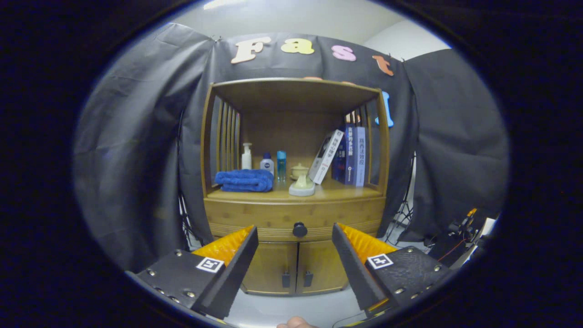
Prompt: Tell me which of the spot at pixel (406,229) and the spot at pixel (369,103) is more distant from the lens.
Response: Of the spot at pixel (406,229) and the spot at pixel (369,103), the one with the larger depth is the spot at pixel (406,229).

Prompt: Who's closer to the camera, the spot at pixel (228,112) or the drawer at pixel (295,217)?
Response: When the spot at pixel (228,112) and the drawer at pixel (295,217) are compared by distance to the camera, the closer is the drawer at pixel (295,217).

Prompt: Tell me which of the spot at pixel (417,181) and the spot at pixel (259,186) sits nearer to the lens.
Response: For the spot at pixel (417,181) versus the spot at pixel (259,186), closer to the camera is the spot at pixel (259,186).

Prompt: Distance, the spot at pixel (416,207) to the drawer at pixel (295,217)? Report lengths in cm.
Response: The Euclidean distance from the spot at pixel (416,207) to the drawer at pixel (295,217) measures 123 centimetres.

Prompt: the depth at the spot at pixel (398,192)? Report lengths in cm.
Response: The depth of the spot at pixel (398,192) is 96 centimetres.

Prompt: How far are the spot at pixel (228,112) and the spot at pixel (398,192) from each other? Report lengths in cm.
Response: The spot at pixel (398,192) lies at a distance from the spot at pixel (228,112) of about 126 centimetres.

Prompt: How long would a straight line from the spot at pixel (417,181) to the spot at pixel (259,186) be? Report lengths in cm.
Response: Going straight from the spot at pixel (417,181) to the spot at pixel (259,186) covers 124 centimetres.

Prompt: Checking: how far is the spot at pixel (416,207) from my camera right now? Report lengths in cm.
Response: Looking through the camera, the spot at pixel (416,207) is about 94 centimetres away.

